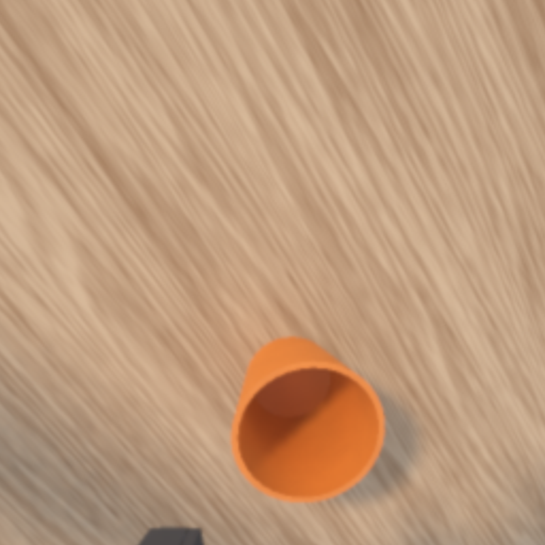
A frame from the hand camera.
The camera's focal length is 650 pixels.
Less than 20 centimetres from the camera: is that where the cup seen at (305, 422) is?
no
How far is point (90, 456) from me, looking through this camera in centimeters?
37.4
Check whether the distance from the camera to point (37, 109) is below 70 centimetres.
yes
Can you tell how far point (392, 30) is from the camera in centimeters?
34.6
